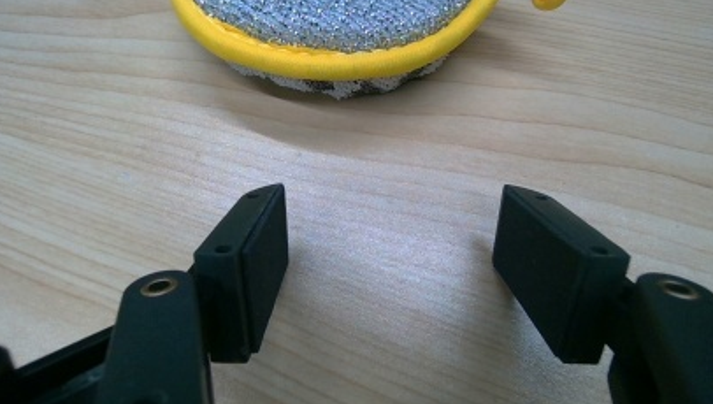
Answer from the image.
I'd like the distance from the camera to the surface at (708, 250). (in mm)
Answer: 107 mm.
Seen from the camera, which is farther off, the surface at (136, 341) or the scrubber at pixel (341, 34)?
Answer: The scrubber at pixel (341, 34).
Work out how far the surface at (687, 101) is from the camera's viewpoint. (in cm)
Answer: 13.4 cm.
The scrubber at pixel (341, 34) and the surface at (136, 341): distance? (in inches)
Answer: 3.7 in.
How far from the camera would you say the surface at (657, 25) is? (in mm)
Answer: 154 mm.
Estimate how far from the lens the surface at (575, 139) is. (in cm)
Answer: 12.6 cm.
